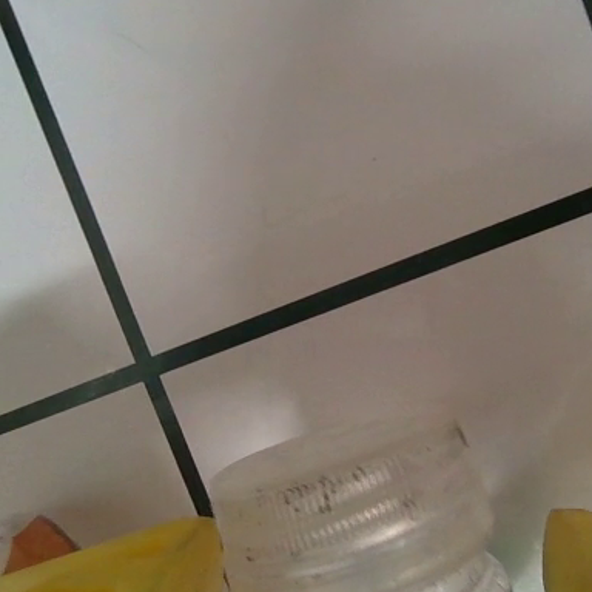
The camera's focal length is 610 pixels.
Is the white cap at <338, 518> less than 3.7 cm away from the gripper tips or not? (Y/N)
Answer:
Y
